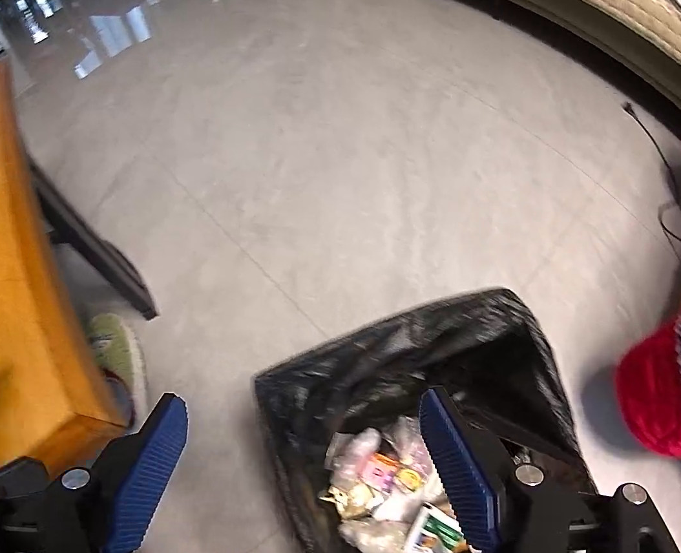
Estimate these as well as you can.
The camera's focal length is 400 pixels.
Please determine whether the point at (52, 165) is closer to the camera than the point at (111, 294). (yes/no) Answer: no
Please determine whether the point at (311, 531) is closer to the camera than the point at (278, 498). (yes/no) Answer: yes
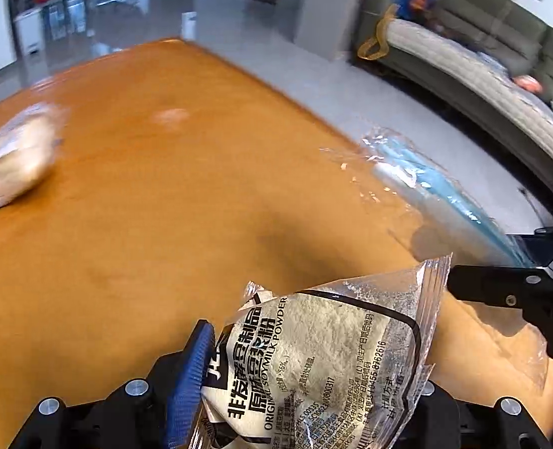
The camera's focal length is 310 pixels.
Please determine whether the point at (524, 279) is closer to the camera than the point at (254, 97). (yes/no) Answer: yes
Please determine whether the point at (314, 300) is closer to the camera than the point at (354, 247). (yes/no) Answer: yes
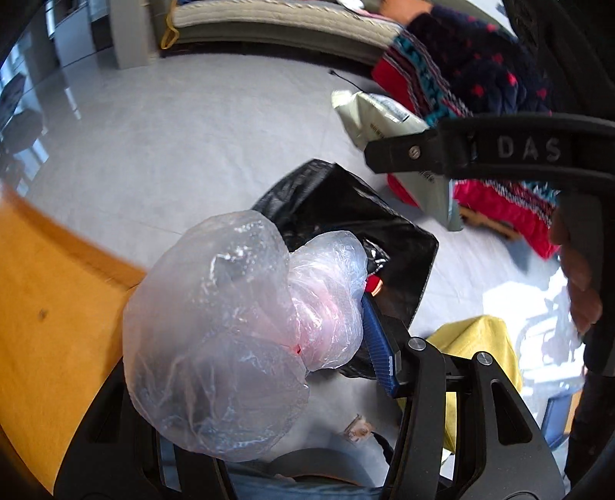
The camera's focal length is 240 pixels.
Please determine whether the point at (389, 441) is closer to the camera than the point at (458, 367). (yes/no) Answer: no
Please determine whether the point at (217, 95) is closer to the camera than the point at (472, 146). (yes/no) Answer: no
